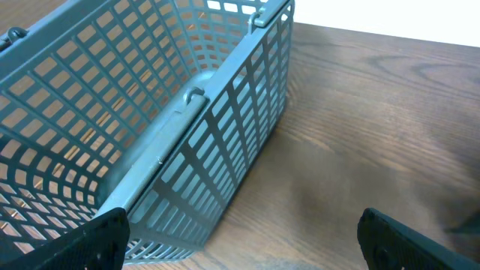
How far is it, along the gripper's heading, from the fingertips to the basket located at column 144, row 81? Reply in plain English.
382 mm along the approach axis.

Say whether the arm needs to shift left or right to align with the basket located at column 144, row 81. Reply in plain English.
Should be left.

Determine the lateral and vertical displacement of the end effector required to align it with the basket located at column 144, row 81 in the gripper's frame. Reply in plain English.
Move 183 mm to the left and 37 mm down.

